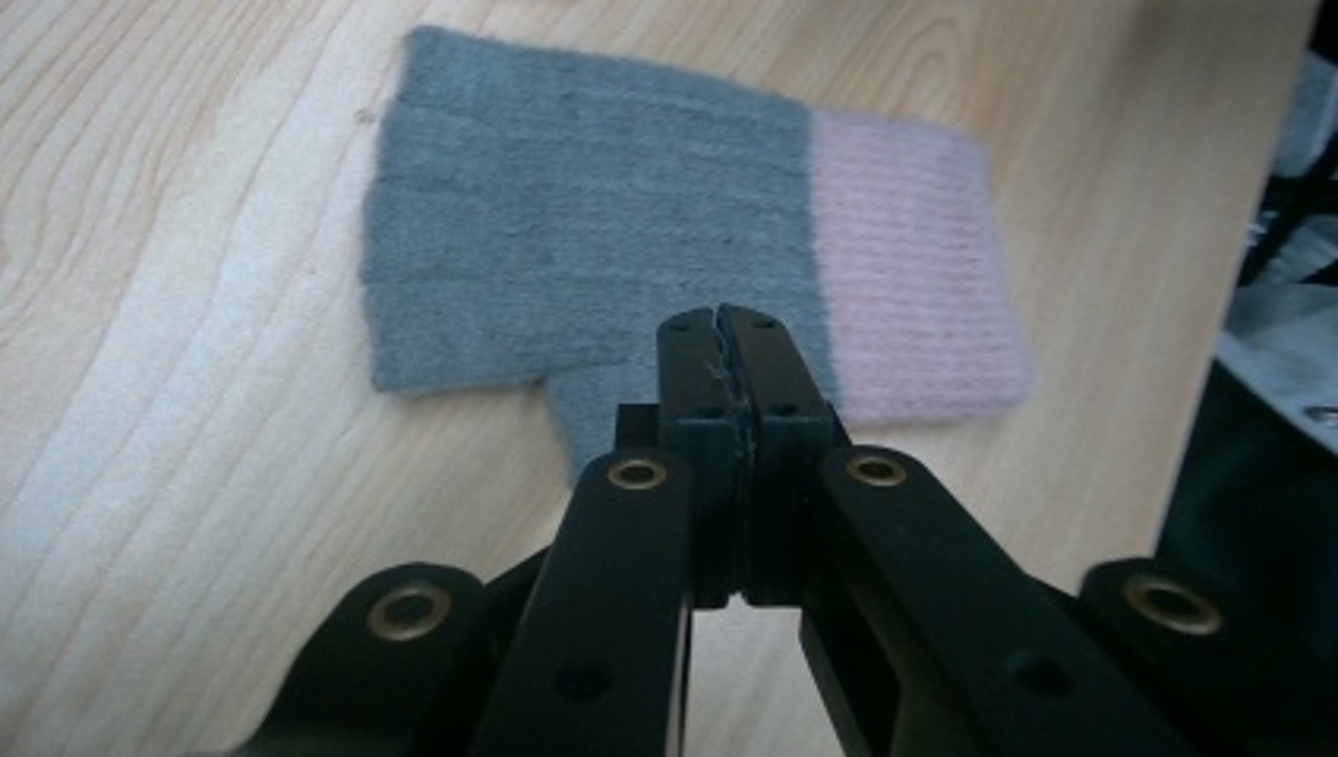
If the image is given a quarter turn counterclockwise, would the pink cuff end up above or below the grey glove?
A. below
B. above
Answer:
B. above
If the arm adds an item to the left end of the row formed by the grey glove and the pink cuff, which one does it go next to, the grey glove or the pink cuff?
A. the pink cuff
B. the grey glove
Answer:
B. the grey glove
